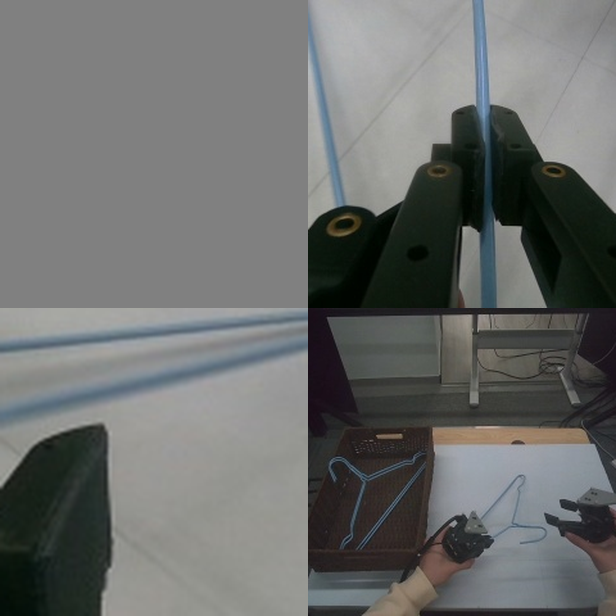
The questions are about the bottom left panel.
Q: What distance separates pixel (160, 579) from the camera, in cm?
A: 22 centimetres
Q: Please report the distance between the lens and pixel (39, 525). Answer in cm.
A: 7 centimetres
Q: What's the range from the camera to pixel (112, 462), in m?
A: 0.25 metres
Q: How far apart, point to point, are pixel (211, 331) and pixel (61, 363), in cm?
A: 6 centimetres
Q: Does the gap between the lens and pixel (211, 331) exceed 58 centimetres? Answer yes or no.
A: No
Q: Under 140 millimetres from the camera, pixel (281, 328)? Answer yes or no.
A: No
